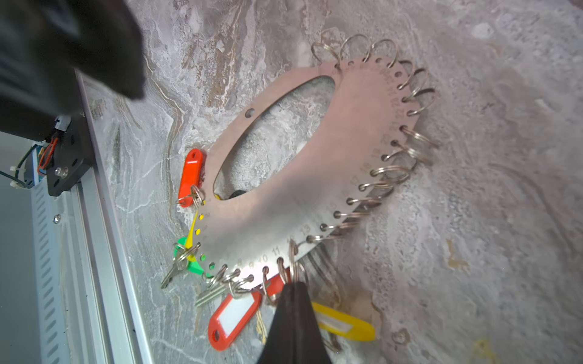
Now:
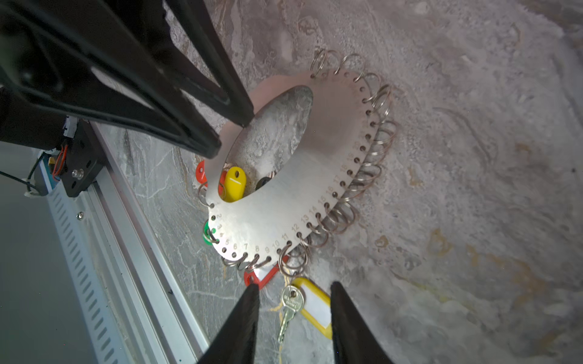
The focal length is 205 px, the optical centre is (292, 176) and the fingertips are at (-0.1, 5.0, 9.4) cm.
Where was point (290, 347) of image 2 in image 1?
out of view
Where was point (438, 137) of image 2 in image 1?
[494, 206]
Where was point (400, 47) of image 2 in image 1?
[448, 77]
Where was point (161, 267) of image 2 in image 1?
[129, 298]
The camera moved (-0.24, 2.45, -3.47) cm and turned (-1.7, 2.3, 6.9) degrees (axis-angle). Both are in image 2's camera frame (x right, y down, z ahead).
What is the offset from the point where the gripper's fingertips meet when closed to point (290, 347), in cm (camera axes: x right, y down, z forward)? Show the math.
In image 1: out of view, so can't triangulate
Depth ≈ 15.6 cm
Right of the camera ≈ -0.2 cm
Down from the camera ≈ 12.2 cm
From the fingertips = (right, down, depth) - fingertips = (-0.2, 12.2, 15.6) - (-0.1, 5.0, 9.4) = (-0.1, 7.2, 6.2) cm
If I closed now, would that point be between the fingertips? no
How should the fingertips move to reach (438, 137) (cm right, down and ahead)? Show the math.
In image 1: (494, 206)
Lens distortion: small
Without the rotation = (494, 206) rotated by (1.7, -2.3, -6.9) degrees = (480, 176)
Disparity in x = 480 - 438 = 42 px
Pixels from centre = 480 - 292 = 188 px
Depth = (focal length × move right - pixels from centre × move ahead) / disparity = (205 × (-0.24) - 188 × (-3.47)) / 42 = (-49.2 - (-652.36)) / 42 = 603.16 / 42 = 14.4 cm
Right of the camera ≈ 10.2 cm
Down from the camera ≈ -2.6 cm
From the fingertips = (right, down, depth) - fingertips = (10.2, -2.6, 14.4) - (-0.1, 5.0, 9.4) = (10.3, -7.6, 5.0) cm
If I closed now, would that point be between the fingertips? no
